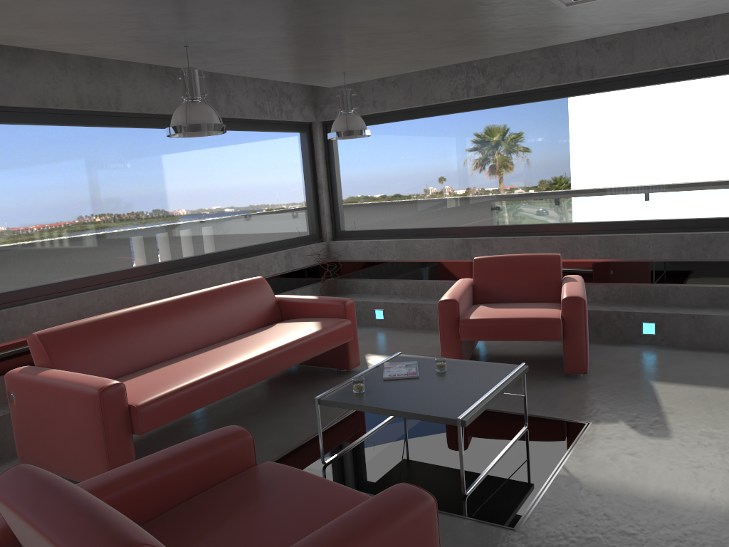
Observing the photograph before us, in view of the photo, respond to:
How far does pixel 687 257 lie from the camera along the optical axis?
5810mm

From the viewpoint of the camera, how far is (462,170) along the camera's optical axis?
7.07 m

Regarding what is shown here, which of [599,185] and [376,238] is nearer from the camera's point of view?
[599,185]

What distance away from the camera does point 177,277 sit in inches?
237

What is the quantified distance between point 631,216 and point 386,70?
2.78m

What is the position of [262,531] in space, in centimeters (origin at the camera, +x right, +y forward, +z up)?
(-36, 220, -90)

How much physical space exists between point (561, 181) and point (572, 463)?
3639mm

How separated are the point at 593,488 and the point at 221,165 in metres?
4.89

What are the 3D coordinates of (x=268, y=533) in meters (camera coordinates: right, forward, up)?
(-0.33, 2.18, -0.90)

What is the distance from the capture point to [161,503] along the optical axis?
2.42 m

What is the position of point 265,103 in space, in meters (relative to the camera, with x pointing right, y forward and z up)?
(-1.10, 7.02, 1.89)

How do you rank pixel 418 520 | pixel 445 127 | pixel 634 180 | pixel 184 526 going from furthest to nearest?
pixel 445 127
pixel 634 180
pixel 184 526
pixel 418 520

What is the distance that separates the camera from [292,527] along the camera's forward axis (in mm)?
2201

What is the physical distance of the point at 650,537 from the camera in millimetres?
2832

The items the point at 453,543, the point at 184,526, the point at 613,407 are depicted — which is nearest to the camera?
the point at 184,526

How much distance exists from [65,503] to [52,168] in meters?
4.09

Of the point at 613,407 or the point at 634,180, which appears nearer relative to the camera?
the point at 613,407

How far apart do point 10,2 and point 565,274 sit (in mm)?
5256

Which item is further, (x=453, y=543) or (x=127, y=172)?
(x=127, y=172)

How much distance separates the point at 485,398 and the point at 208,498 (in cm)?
168

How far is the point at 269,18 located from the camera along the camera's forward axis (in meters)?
3.60

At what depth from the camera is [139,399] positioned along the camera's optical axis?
3.75 meters

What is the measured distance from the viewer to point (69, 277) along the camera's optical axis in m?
5.25
